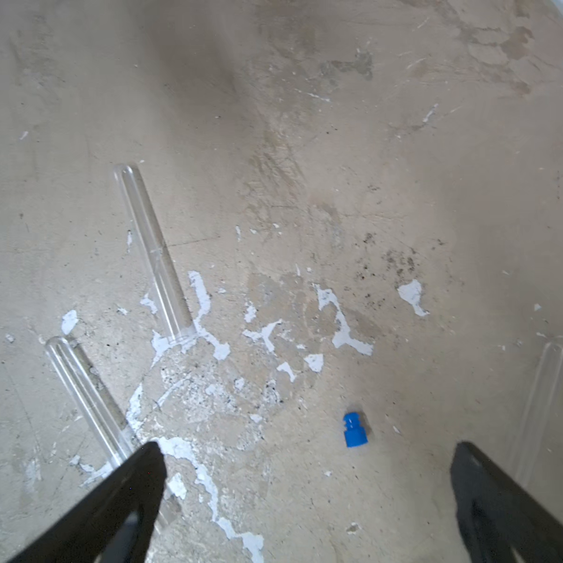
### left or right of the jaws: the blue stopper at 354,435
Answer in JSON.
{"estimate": "right"}

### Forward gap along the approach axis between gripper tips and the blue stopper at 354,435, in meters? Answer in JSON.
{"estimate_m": 0.094}

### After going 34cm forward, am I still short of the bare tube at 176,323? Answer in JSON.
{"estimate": false}

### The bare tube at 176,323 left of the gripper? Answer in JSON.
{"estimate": true}

